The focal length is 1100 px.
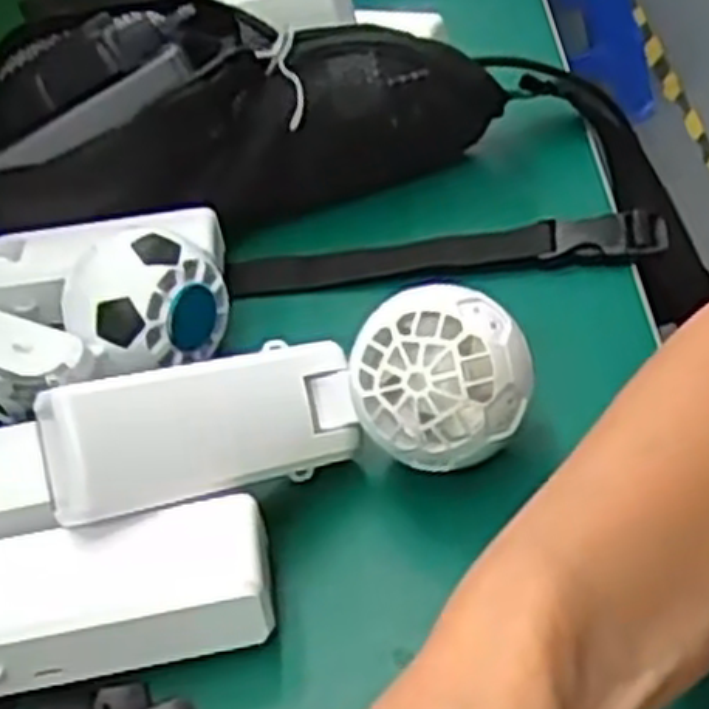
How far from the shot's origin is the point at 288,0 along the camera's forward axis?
62.2cm

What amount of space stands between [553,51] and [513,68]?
437 millimetres

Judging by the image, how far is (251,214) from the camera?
1.761ft

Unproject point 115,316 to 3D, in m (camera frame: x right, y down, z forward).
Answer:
(-0.091, -0.015, 0.428)

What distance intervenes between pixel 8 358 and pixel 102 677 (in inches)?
5.23

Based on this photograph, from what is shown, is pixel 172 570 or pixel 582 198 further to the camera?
pixel 582 198

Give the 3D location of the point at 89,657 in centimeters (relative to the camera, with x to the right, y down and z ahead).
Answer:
(-7.9, 9.0, 33.9)

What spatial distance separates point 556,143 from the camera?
1.939 feet

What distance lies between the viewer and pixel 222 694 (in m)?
0.34

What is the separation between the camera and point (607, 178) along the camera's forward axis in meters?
0.60

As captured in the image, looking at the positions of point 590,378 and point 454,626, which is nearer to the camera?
point 454,626

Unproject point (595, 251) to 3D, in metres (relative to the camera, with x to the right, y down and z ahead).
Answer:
(0.106, -0.045, 0.478)

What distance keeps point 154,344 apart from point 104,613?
4.99 inches

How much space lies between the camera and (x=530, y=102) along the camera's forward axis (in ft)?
1.91

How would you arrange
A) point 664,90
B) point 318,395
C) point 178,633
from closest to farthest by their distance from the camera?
point 178,633
point 318,395
point 664,90

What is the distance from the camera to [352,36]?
1.762ft

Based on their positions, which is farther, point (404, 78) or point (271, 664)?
point (404, 78)

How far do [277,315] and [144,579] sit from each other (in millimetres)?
188

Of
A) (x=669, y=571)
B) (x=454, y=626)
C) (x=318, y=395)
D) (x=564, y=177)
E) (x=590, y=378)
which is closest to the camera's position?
(x=454, y=626)

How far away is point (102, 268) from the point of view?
42.9 cm

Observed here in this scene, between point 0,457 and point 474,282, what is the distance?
209 millimetres

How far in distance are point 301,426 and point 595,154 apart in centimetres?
29.1

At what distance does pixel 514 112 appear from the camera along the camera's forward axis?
1.877 feet
